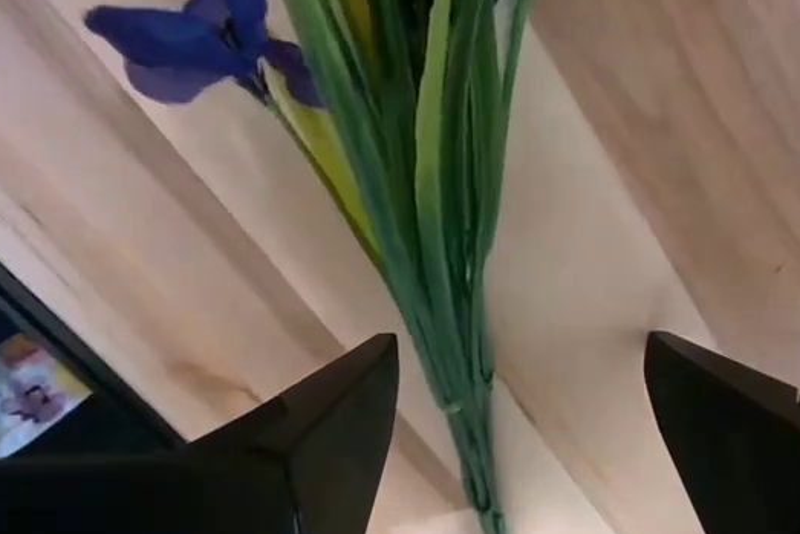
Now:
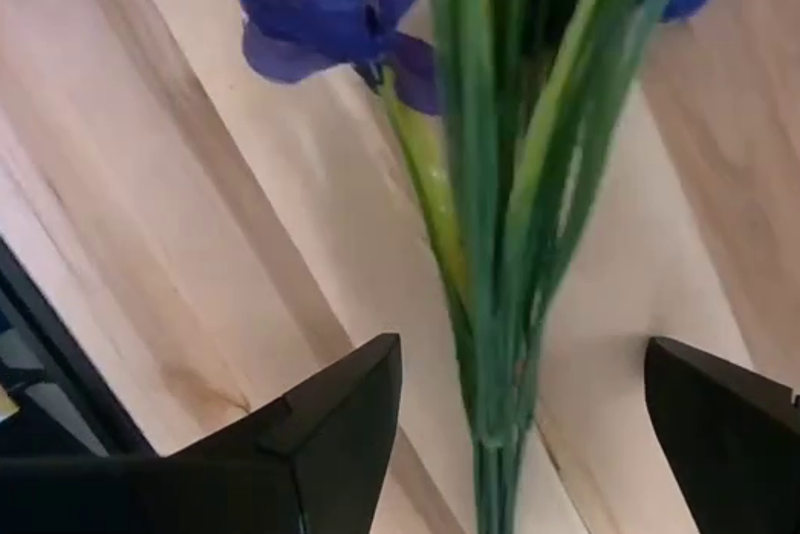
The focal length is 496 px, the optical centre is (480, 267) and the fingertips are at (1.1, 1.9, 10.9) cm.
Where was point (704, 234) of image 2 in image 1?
[635, 196]
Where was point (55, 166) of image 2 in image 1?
[27, 194]
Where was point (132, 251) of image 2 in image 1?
[112, 261]
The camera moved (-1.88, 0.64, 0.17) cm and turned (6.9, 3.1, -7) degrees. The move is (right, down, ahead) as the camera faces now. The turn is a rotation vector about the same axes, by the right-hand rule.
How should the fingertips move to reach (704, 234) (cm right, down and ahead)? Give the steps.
Match in image 1: (635, 196)
Lens distortion: small
Corrected for the turn = (635, 196) rotated by (-6.9, -3.1, 7) degrees = (609, 274)
Shift in x = 609 - 704 = -95 px
Pixels from centre = 609 - 480 = 129 px
Depth = (focal length * move right - pixels from centre * move ahead) / shift = (496 * (-1.88) - 129 * 0.17) / (-95) = (-932.48 - 21.93) / (-95) = -954.41 / (-95) = 10.0 cm
Right of the camera = (x - centre x) * depth / focal length = (704 - 480) * 10.0 / 496 = 4.5 cm
Down from the camera = (y - centre y) * depth / focal length = (234 - 267) * 10.0 / 496 = -0.7 cm
Offset = (right, down, depth) - fingertips = (4.5, -0.7, 10.0) - (1.1, 1.9, 10.9) = (3.4, -2.6, -0.9) cm
Between the fingers? no
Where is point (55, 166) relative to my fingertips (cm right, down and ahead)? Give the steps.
Match in image 1: (27, 194)
Lens distortion: small
Corrected for the turn = (27, 194) rotated by (-6.9, -3.1, 7) degrees = (-7, 194)
Shift in x = -7 - 55 = -62 px
Pixels from centre = -7 - 480 = -487 px
Depth = (focal length * move right - pixels from centre * move ahead) / shift = (496 * (-1.88) - (-487) * 0.17) / (-62) = (-932.48 - (-82.79)) / (-62) = -849.69 / (-62) = 13.7 cm
Right of the camera ≈ -11.9 cm
Down from the camera ≈ -2.8 cm
Offset = (right, down, depth) - fingertips = (-11.9, -2.8, 13.7) - (1.1, 1.9, 10.9) = (-13.0, -4.7, 2.8) cm
Between the fingers? no
